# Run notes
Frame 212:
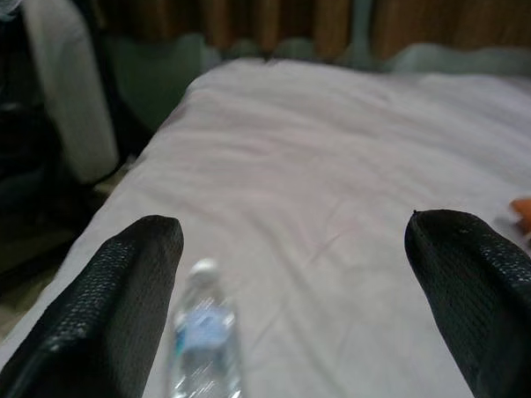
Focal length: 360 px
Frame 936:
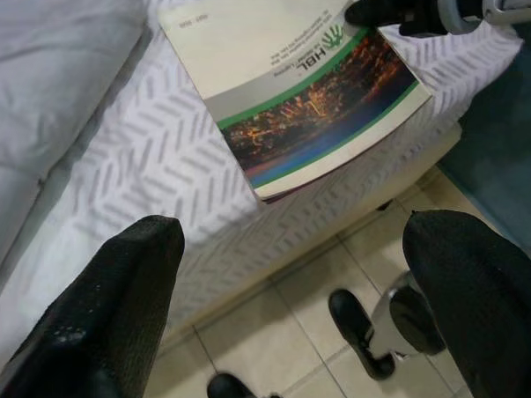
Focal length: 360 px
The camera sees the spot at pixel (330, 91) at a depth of 38.4 cm.
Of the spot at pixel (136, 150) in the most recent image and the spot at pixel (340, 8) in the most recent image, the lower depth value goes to the spot at pixel (136, 150) in the most recent image.
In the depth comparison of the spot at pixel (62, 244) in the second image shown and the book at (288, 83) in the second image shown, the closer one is the spot at pixel (62, 244) in the second image shown.
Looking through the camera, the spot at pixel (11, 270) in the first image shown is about 88.1 cm away.
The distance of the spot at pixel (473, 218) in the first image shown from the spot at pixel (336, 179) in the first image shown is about 46.9 cm.
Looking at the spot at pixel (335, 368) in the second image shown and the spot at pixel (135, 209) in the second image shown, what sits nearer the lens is the spot at pixel (135, 209) in the second image shown.
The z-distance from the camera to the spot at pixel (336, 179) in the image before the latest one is 54.4 cm.
